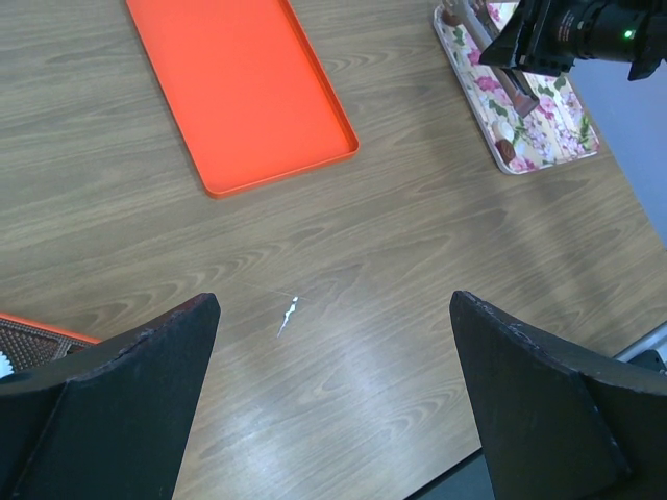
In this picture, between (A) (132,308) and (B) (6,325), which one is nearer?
(B) (6,325)

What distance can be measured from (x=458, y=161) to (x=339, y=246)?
0.228m

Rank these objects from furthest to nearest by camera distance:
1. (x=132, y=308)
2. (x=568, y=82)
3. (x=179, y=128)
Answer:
(x=568, y=82)
(x=179, y=128)
(x=132, y=308)

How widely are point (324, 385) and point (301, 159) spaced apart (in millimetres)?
268

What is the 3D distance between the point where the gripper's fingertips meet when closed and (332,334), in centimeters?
31.5

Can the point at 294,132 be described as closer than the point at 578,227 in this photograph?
Yes

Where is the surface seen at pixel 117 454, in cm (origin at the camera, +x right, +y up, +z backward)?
(-4.5, -4.1, -8.2)

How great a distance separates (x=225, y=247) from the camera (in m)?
0.446

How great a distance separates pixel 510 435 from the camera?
101mm

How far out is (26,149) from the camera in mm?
411

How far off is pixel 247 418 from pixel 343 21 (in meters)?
0.542

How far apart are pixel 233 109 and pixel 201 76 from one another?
5.6cm

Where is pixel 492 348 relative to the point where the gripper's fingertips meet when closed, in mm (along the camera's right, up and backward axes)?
(44, -8, 38)

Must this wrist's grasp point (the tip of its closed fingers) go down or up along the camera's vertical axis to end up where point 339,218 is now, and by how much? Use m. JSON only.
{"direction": "up", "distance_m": 0.060}

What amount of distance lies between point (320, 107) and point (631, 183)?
0.550 metres

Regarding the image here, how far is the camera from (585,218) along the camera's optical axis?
0.628m

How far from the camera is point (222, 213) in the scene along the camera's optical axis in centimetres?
45.6

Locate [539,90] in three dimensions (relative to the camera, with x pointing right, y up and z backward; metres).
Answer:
(0.334, 0.269, -0.667)

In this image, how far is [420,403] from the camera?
0.465 meters

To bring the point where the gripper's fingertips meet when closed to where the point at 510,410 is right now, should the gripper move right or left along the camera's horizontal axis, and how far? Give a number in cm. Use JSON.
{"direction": "right", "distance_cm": 4.5}

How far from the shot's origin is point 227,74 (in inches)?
19.85

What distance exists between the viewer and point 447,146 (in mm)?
582

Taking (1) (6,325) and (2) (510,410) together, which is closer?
(2) (510,410)

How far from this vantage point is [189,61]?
0.492 m

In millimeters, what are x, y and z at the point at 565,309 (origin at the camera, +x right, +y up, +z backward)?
(320, -80, -566)

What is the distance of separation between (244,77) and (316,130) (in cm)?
11.1

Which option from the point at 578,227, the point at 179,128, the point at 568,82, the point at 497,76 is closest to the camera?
the point at 179,128
